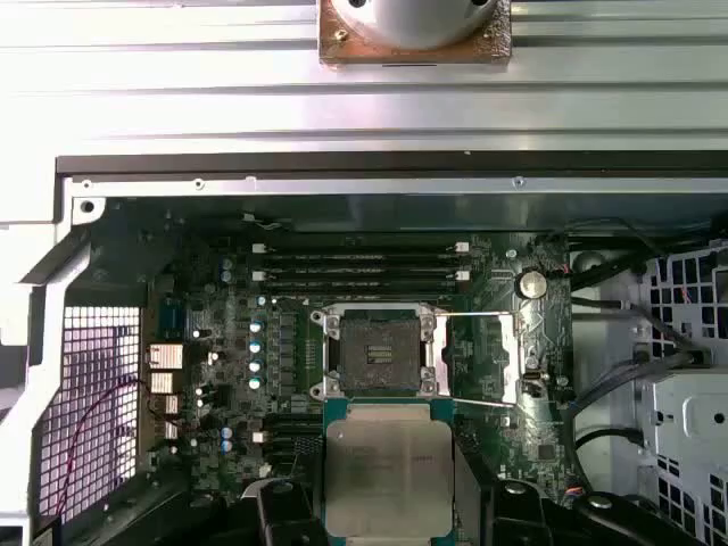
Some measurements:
Work out how much farther the point at (667, 481) lies from the camera than the point at (582, 197) does.
Answer: From the camera, the point at (667, 481) is more distant than the point at (582, 197) by 120 mm.
Work out how much farther the point at (201, 21) lies from the camera than the point at (491, 179) does.
Answer: From the camera, the point at (201, 21) is more distant than the point at (491, 179) by 183 mm.
Work out how much farther the cover at (484, 357) lies from the camera than the cpu at (387, 471) does.
Answer: From the camera, the cover at (484, 357) is more distant than the cpu at (387, 471) by 184 mm.
How far is the point at (668, 162) from me, looking through this camera?
Answer: The camera is separated from the point at (668, 162) by 190 mm.
please estimate depth for the point at (207, 327)
Answer: In camera coordinates, the point at (207, 327) has a depth of 340 mm.
how far is the point at (491, 179) from the cover at (484, 357) in real life
Answer: From the cover at (484, 357) to the point at (491, 179) it is 178 mm.
